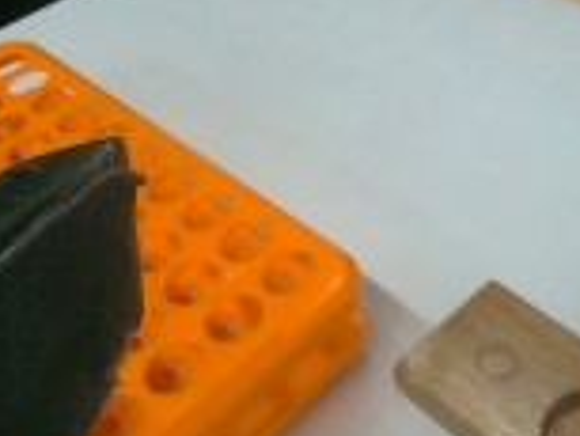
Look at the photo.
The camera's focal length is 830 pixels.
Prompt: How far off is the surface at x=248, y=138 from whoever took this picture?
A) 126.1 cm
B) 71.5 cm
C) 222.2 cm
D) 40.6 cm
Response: D) 40.6 cm

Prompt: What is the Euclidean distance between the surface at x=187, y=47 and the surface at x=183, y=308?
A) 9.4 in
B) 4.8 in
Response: A) 9.4 in

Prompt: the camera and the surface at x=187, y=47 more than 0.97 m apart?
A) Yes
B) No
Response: B) No

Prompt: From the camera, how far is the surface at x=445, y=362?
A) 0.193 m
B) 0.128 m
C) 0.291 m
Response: A) 0.193 m

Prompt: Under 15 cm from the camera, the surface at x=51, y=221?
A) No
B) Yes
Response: B) Yes

